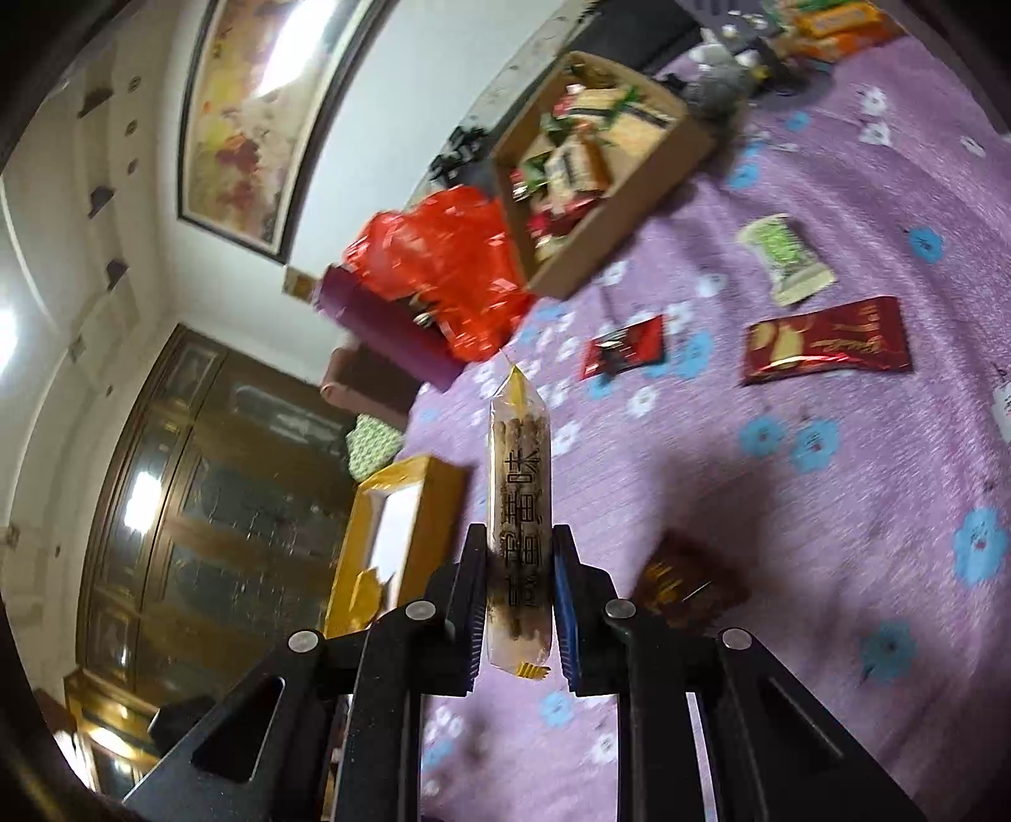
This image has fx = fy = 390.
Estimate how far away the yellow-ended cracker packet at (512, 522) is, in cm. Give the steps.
Physical size ≈ 1.8 cm
Endpoints: (485, 522), (551, 522)
Apparent size = 551 - 485 = 66 px
Distance = focal length * physical size / apparent size = 390 * 1.8 / 66 = 10.6 cm
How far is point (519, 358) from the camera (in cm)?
35.8
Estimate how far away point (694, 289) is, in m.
0.196
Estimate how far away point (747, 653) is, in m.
0.057
